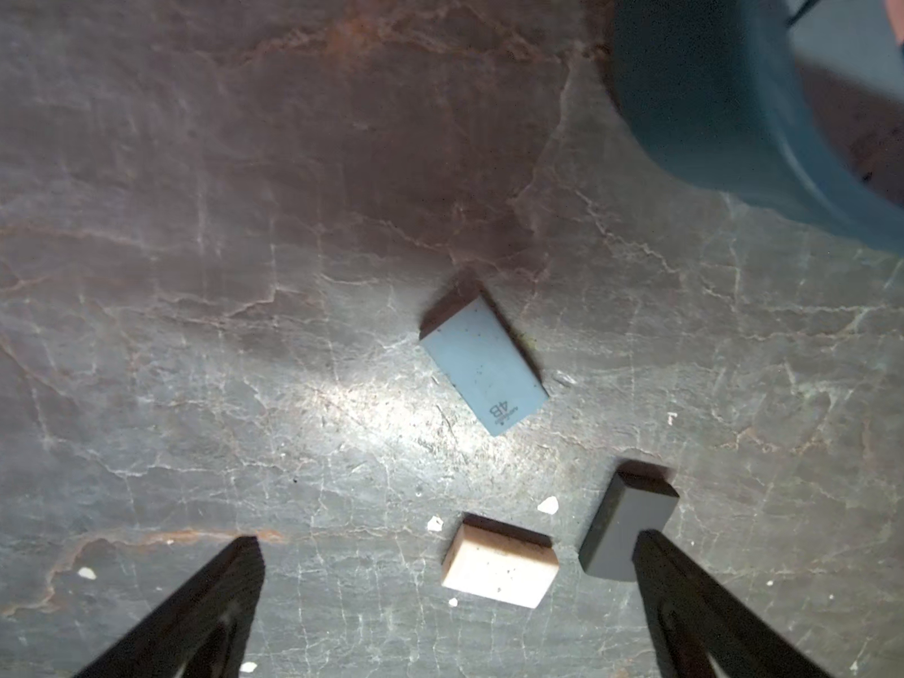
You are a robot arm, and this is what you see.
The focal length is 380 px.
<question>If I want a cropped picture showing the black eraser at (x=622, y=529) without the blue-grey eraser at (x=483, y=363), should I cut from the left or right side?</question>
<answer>left</answer>
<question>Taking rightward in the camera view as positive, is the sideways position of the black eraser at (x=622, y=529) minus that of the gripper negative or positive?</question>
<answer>positive</answer>
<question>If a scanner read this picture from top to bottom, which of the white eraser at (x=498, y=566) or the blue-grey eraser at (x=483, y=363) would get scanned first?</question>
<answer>the blue-grey eraser</answer>
